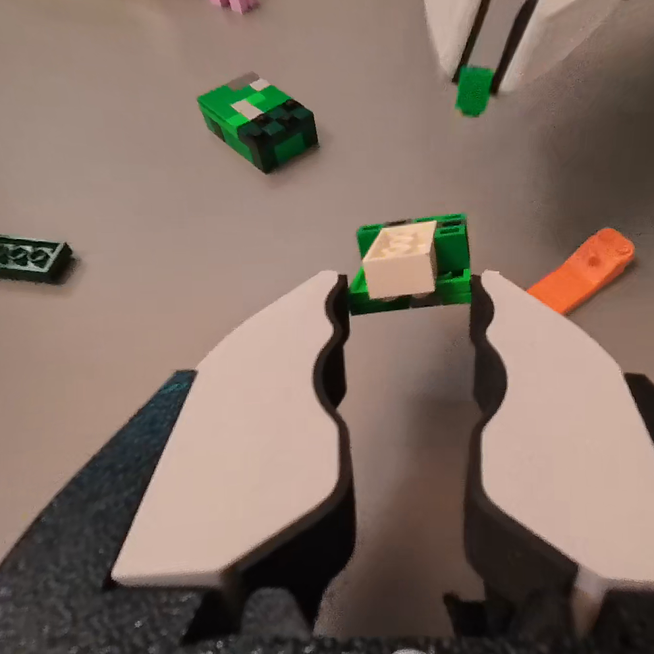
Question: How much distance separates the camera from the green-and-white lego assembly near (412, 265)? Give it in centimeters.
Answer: Roughly 12.1 cm.

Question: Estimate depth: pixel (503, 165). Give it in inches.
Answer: Maybe 9.3 in.

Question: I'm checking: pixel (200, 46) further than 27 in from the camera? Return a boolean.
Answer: false

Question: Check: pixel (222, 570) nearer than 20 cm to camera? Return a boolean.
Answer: true

